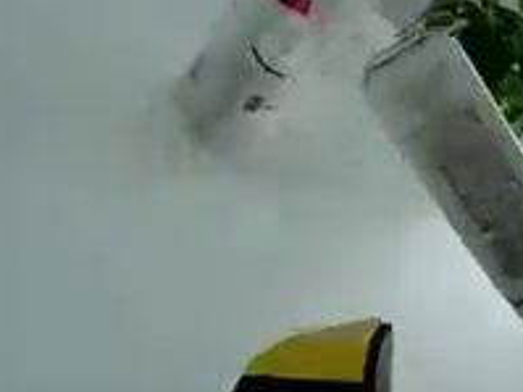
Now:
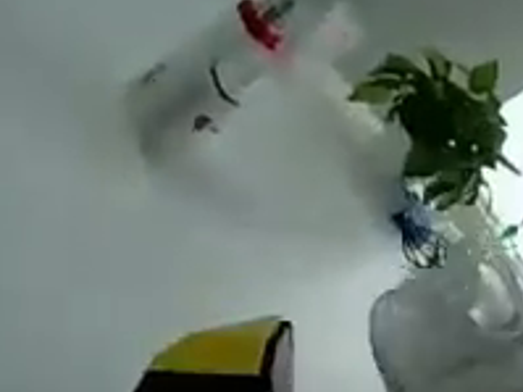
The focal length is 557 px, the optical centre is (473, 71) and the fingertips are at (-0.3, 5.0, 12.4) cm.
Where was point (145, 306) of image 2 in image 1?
[223, 297]
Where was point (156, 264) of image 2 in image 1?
[228, 253]
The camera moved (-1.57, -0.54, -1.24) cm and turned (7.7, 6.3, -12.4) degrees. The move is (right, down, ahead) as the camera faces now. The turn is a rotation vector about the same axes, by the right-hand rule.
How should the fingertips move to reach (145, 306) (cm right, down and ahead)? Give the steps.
Match in image 1: (223, 297)
Lens distortion: too large to triangulate
Depth by eye ≈ 25.3 cm
Right of the camera ≈ -18.4 cm
Down from the camera ≈ 13.2 cm
From the fingertips = (right, down, depth) - fingertips = (-18.4, 13.2, 25.3) - (-0.3, 5.0, 12.4) = (-18.1, 8.2, 12.9) cm
Would closing now pinch that exact spot? no
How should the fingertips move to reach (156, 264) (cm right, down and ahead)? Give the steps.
Match in image 1: (228, 253)
Lens distortion: too large to triangulate
Depth by eye ≈ 29.0 cm
Right of the camera ≈ -19.7 cm
Down from the camera ≈ 11.9 cm
From the fingertips = (right, down, depth) - fingertips = (-19.7, 11.9, 29.0) - (-0.3, 5.0, 12.4) = (-19.4, 6.9, 16.6) cm
Would closing now pinch that exact spot? no
